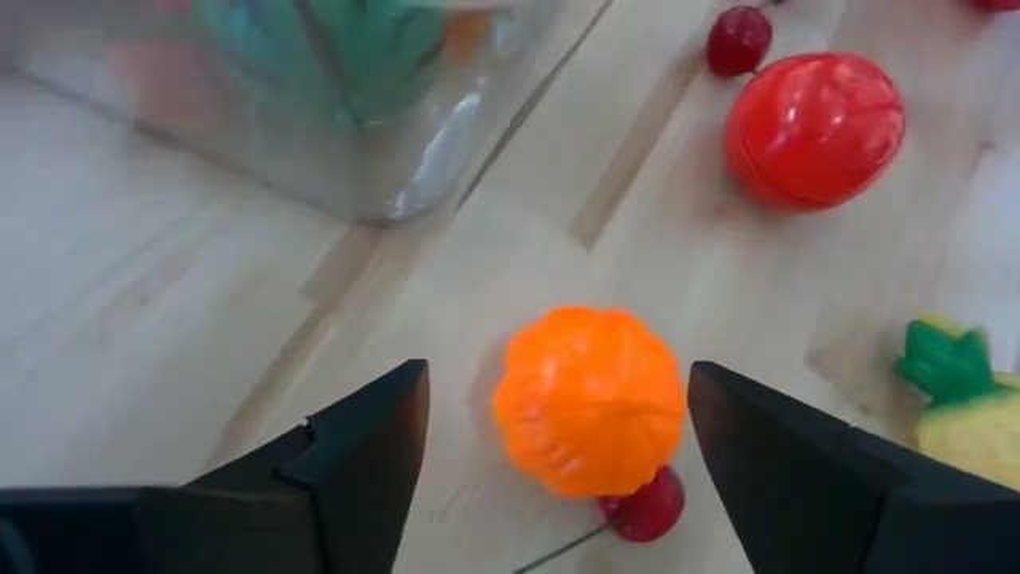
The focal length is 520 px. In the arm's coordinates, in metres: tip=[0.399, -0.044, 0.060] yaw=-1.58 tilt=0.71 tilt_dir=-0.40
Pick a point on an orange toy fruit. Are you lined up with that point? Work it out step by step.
Orange toy fruit: at (588, 397)
Spot straight below the gripper: (528, 392)
Gap right in the image ≈ 0.013 m
Gap up in the image ≈ -0.001 m
Image right, in the arm's axes = (cos(yaw), sin(yaw)) = (cos(-1.58), sin(-1.58)) = (-0.009, -1.000)
Image up, in the arm's axes = (-sin(yaw), cos(yaw)) = (1.000, -0.009)
Move = gap right * image right + gap up * image up = 0.013 * (-0.009, -1.000) + (-0.001) * (1.000, -0.009) = (-0.001, -0.013) m
Goal = tip + move = (0.399, -0.044) + (-0.001, -0.013) = (0.398, -0.057) m
Distance to move = sqrt((-0.001)^2 + (-0.013)^2) = 0.013 m
Lined up (within 0.02 m)? 0.013 < 0.02, so yes
